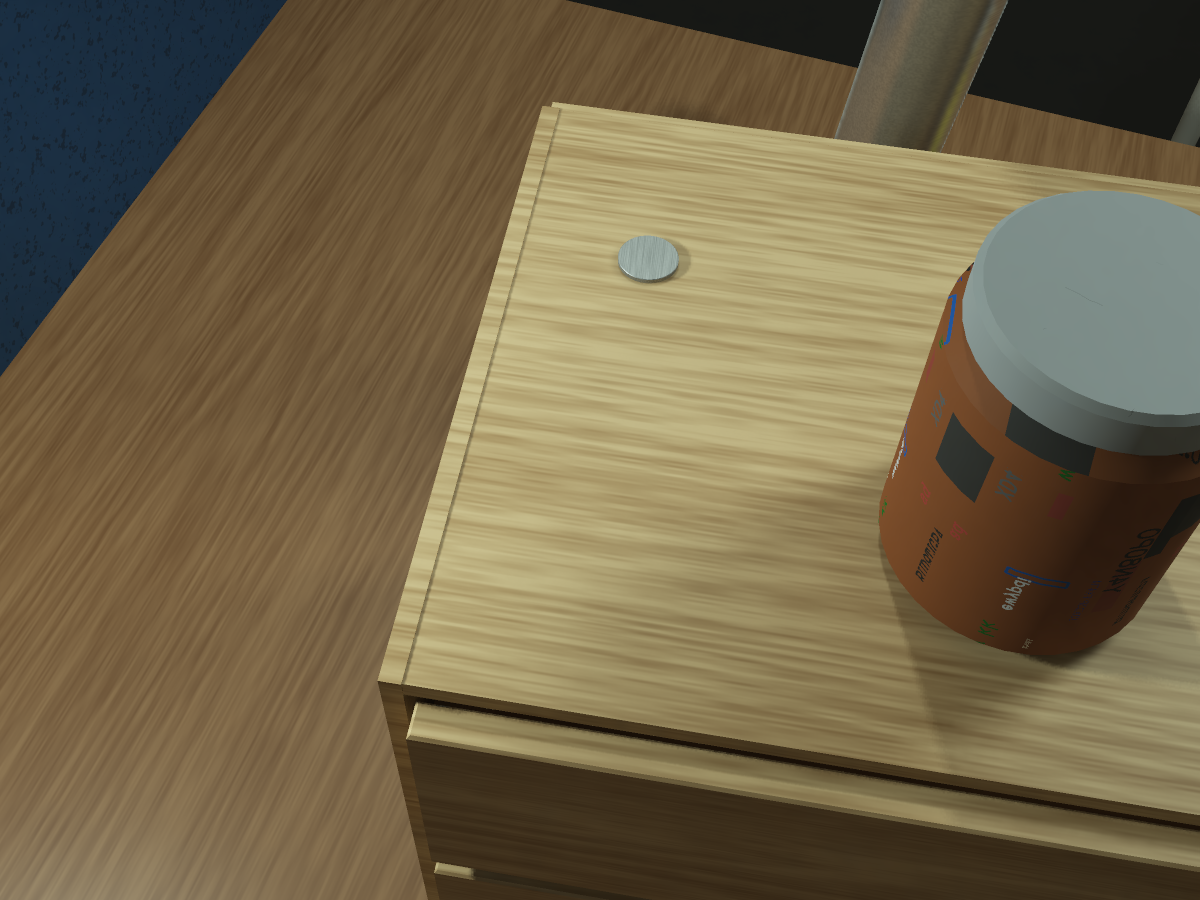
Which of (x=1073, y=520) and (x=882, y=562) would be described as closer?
(x=1073, y=520)

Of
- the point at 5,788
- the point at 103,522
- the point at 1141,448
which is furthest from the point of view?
the point at 103,522

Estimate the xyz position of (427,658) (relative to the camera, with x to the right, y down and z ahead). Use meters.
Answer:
(-0.049, 0.060, 0.399)

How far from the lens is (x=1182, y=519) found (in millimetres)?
348

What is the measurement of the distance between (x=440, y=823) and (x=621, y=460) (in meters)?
0.130

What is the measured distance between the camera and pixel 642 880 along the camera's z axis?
45.7cm

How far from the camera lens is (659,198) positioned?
20.12 inches

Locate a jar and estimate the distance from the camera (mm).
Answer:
(1055, 427), 327 mm

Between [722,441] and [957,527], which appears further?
[722,441]

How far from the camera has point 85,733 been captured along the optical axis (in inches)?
29.48

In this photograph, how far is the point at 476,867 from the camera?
0.474m

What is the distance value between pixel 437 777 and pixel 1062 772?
0.586 feet

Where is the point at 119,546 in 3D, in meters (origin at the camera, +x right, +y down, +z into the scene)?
(-0.282, 0.057, 0.817)

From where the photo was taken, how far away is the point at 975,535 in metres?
0.367

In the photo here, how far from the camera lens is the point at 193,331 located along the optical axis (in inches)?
36.01

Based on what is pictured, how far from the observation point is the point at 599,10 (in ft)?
3.681

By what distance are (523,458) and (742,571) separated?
78 mm

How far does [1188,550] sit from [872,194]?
0.172m
